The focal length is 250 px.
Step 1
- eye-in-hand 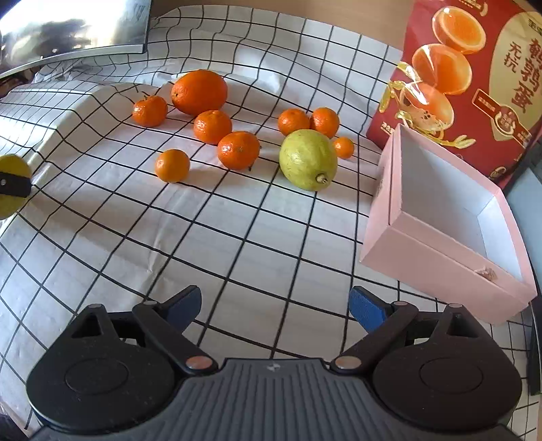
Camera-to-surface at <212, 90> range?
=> 11.5 inches
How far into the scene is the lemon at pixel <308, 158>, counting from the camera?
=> 8.7 inches
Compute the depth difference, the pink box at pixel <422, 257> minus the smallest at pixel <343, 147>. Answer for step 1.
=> -4.9 inches
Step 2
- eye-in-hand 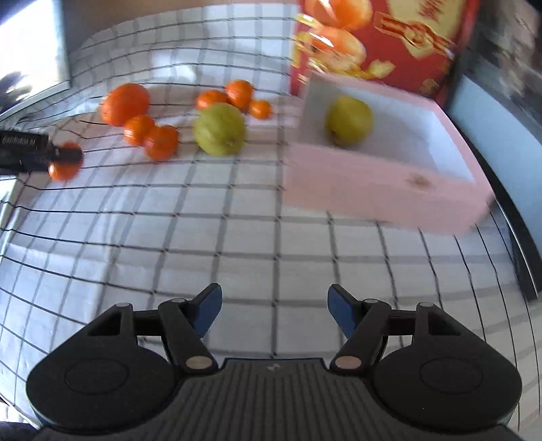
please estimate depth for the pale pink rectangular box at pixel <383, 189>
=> 7.6 inches
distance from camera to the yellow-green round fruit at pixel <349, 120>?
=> 10.0 inches
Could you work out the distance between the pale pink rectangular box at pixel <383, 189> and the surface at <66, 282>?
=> 11.6 inches
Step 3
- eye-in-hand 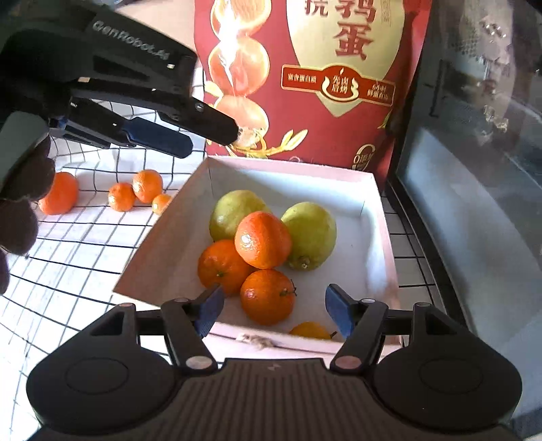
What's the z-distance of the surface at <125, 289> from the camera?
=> 6.2 inches
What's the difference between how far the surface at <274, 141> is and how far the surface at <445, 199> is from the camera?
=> 2.4 inches
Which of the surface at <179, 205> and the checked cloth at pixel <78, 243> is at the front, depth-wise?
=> the surface at <179, 205>
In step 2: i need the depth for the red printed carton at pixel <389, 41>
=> 9.5 inches
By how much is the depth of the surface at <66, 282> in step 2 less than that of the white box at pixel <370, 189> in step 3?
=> 3.2 inches
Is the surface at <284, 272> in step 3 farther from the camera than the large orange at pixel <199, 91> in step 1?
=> no
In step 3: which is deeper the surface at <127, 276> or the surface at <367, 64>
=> the surface at <367, 64>
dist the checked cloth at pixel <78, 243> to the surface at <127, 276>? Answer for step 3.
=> 7.4 inches
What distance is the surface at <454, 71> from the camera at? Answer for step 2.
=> 10.7 inches
